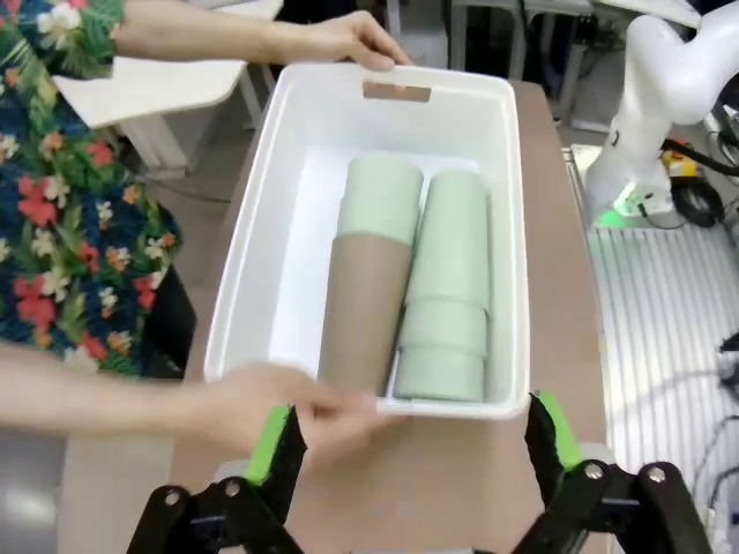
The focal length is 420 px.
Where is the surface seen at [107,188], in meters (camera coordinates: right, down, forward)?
(-0.409, -0.149, 0.551)

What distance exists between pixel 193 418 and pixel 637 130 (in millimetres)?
831

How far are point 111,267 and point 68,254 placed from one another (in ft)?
0.319

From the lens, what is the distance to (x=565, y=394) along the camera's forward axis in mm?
512

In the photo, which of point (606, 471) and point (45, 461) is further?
point (45, 461)

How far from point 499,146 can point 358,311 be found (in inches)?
9.36

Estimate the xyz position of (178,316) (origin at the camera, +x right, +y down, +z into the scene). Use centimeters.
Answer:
(-43.5, 7.4, 87.9)

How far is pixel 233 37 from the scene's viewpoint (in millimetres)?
397

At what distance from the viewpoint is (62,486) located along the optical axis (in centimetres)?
130.1

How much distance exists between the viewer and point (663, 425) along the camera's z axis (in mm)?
591

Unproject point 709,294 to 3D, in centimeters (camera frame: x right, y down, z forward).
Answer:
(73.5, 2.3, 69.6)

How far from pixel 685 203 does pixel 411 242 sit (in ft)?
2.705

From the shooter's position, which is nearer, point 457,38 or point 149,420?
point 149,420

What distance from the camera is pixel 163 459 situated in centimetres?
135.5

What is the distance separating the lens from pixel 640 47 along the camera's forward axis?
54.1cm

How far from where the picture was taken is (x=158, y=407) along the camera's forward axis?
27.7cm

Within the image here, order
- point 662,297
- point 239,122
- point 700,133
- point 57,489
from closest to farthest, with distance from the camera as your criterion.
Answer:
point 662,297, point 700,133, point 57,489, point 239,122

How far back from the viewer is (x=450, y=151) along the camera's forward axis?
49.9 cm

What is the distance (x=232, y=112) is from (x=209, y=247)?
101.7cm

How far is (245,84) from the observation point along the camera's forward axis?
114.4 cm

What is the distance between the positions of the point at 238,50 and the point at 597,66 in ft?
9.370

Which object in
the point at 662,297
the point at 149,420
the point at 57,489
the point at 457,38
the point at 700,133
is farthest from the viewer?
the point at 457,38

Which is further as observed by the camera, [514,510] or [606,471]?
[514,510]
